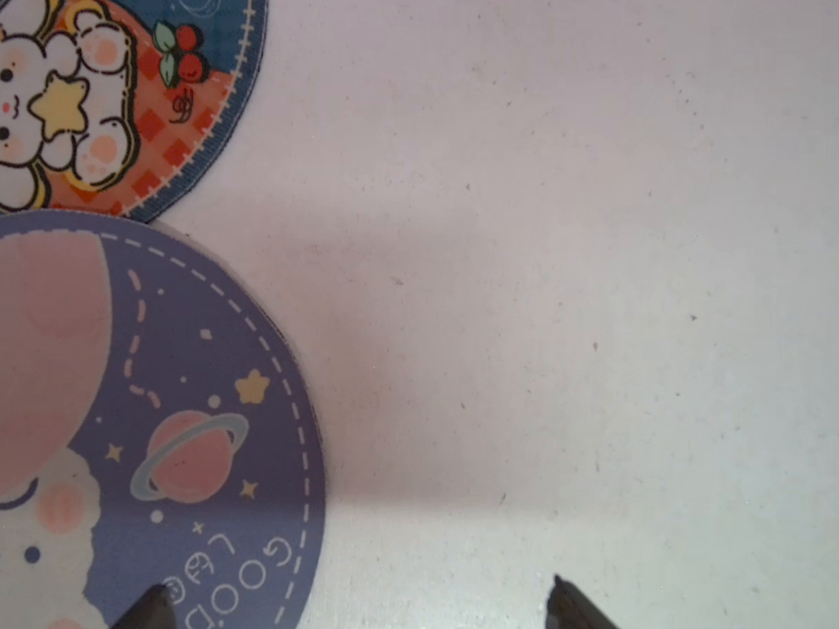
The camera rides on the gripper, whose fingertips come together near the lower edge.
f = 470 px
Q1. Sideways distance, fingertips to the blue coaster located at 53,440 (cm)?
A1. 10.1 to the left

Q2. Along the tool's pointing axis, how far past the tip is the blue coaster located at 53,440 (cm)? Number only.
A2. 6.6

